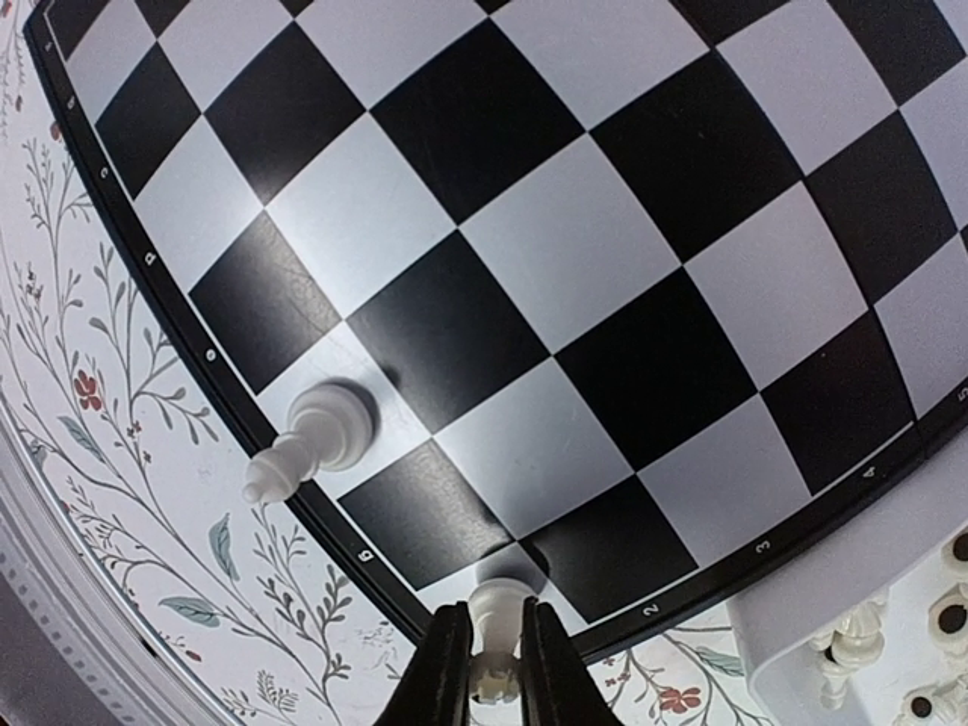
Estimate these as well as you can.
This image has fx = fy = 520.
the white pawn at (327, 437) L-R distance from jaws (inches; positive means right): -1.3
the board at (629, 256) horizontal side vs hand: right
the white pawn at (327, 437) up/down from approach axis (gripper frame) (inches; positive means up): +1.2
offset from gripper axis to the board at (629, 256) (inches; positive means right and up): +1.0, +2.5
